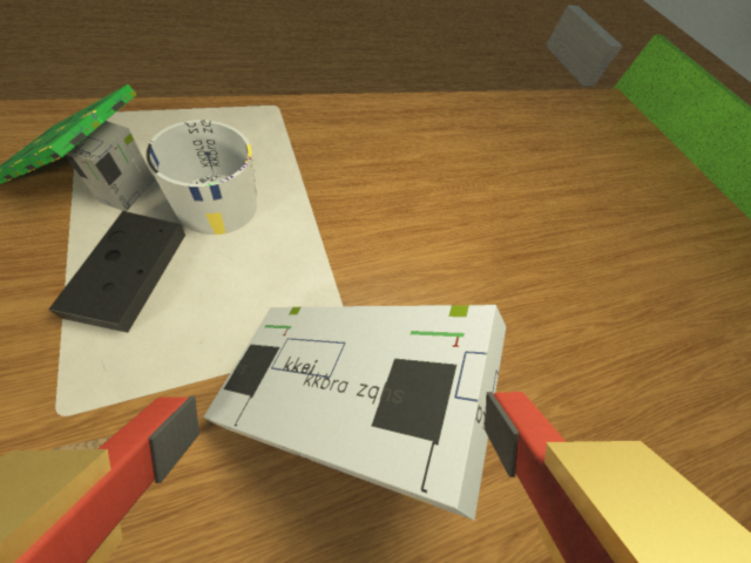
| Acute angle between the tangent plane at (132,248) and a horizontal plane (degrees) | 0 |
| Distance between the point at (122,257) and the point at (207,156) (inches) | 6.3 |
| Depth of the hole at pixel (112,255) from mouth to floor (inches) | 0.3 |
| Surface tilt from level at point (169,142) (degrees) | 89 |
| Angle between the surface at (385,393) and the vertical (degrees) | 48 |
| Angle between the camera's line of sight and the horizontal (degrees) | 58 |
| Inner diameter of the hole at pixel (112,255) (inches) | 0.6 |
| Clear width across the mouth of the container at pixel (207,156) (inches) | 3.9 |
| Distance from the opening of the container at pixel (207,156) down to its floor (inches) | 3.1 |
